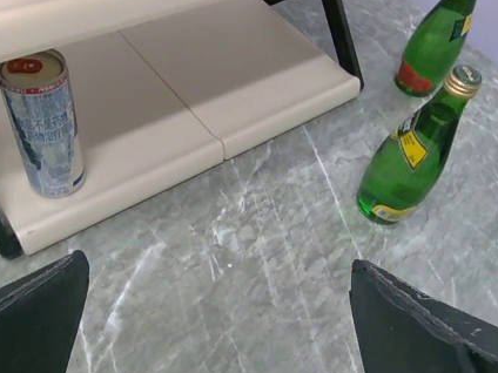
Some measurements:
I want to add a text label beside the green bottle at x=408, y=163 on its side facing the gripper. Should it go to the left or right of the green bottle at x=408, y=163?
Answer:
Left.
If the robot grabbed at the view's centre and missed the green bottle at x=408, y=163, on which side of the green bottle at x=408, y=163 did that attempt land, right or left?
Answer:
Left.
